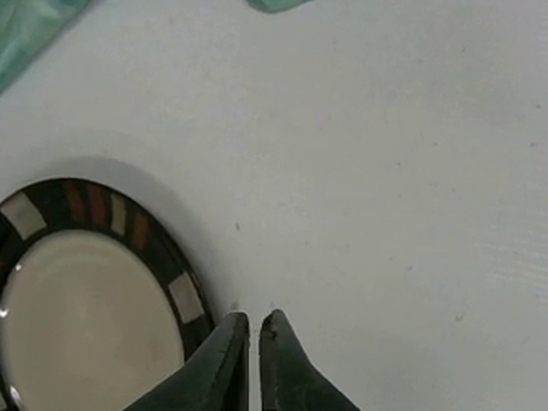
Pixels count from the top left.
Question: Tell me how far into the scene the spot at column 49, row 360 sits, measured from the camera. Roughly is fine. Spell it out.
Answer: forty-three centimetres

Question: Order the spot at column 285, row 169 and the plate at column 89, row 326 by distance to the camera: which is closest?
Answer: the spot at column 285, row 169

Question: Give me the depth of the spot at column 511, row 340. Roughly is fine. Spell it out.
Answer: thirty centimetres

